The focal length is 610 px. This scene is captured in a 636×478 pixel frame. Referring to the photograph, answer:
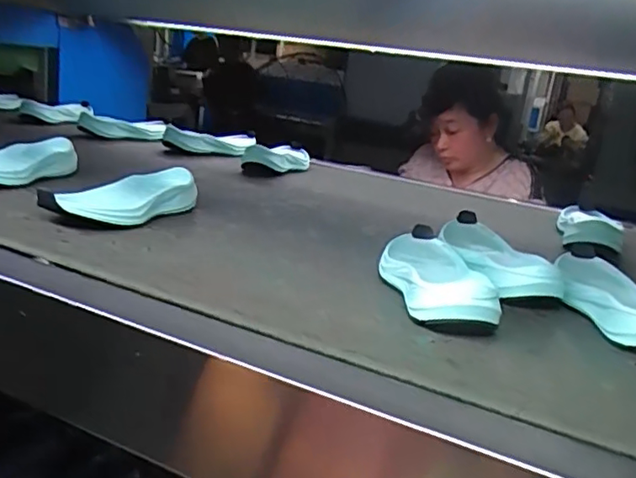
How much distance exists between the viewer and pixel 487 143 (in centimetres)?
142.7

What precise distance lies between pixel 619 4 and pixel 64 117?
42.05 inches

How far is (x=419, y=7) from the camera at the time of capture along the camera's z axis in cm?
70.7

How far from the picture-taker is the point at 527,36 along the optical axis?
894mm

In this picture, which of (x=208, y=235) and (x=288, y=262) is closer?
(x=288, y=262)

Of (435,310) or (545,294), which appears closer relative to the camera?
(435,310)

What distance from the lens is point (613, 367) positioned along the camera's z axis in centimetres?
43.4

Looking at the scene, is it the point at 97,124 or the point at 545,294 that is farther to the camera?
the point at 97,124

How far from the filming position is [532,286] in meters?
0.512

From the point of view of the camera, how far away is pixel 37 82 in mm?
1781

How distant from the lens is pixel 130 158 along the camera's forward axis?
3.617 feet

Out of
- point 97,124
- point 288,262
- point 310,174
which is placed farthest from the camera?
point 97,124

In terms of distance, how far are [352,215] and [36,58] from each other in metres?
1.278

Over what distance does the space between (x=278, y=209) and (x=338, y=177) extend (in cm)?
35.6

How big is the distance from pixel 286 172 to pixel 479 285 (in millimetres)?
613

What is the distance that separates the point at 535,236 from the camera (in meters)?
0.853

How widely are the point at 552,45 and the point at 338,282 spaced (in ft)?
2.042

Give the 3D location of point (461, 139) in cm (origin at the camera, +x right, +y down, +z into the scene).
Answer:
(33.7, -23.4, 142.0)

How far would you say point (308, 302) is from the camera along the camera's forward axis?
0.479 meters

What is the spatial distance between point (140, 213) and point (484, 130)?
992 millimetres

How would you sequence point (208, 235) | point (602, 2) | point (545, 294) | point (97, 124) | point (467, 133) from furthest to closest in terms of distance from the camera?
point (467, 133), point (97, 124), point (602, 2), point (208, 235), point (545, 294)

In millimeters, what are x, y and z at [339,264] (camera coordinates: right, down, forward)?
(21, 25, 588)

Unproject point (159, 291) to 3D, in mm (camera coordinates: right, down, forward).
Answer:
(-121, 40, 462)
